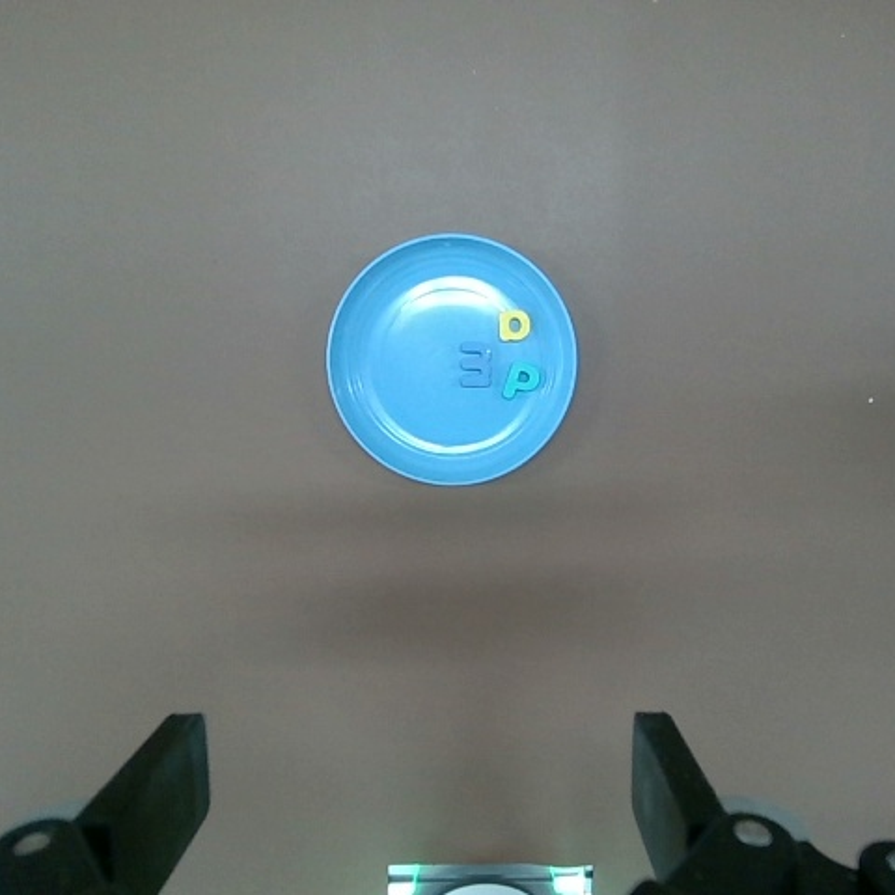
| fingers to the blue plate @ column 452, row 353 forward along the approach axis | 43 cm |
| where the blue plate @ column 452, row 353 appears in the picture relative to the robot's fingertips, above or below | above |
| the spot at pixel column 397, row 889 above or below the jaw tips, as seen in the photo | below |
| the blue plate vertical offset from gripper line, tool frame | up 11 cm |
